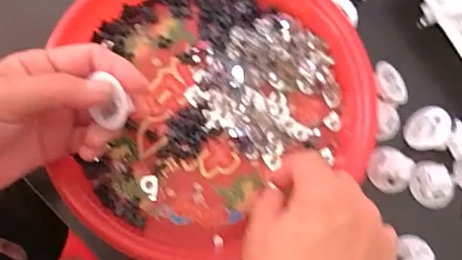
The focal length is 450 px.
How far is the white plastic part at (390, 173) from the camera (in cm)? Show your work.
Edge pixels: (397, 149), (383, 192)
Real size ≈ 3.5 cm
Apparent size = sqrt((397 - 383)^2 + (192 - 149)^2) = 45 px
Depth = focal length * real size / apparent size = 450 * 3.5 / 45 = 35.0 cm
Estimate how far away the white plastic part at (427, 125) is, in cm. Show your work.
Edge pixels: (403, 127), (451, 127)
Real size ≈ 3.7 cm
Apparent size = 451 - 403 = 48 px
Depth = focal length * real size / apparent size = 450 * 3.7 / 48 = 34.7 cm
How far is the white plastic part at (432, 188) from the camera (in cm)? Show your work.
Edge pixels: (431, 161), (431, 209)
Real size ≈ 3.6 cm
Apparent size = 209 - 161 = 48 px
Depth = focal length * real size / apparent size = 450 * 3.6 / 48 = 33.8 cm
